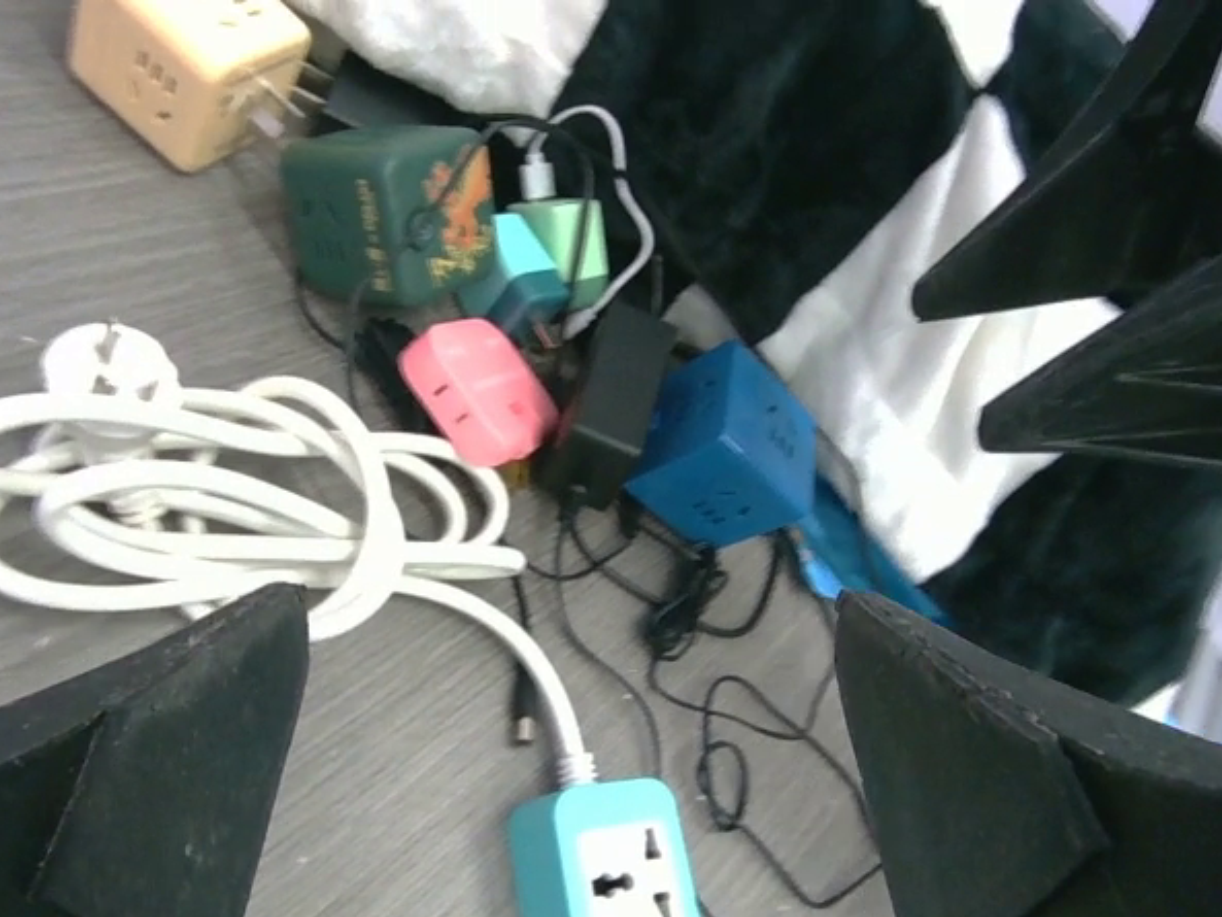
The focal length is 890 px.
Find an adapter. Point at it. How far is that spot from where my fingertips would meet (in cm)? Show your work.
Where the fingertips would meet: pixel (570, 607), depth ≈ 14.9 cm
Adapter: pixel (600, 860), depth ≈ 27.7 cm
Forward = object depth − fingertip depth = 27.7 − 14.9 = 12.8 cm
Right of the fingertips ≈ 0.7 cm
Down from the fingertips ≈ 9.4 cm
Distance = √(forward² + right² + down²) = √(12.8² + 0.7² + 9.4²) = 15.9 cm
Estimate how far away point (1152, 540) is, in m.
0.397
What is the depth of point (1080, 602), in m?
0.405
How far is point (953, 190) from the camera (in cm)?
35.6
